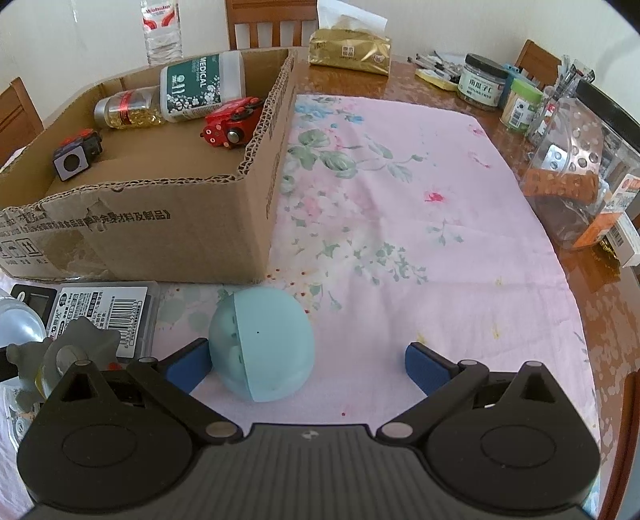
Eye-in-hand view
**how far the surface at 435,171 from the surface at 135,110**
That's roughly 302 mm.

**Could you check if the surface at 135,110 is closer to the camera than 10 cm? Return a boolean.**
false

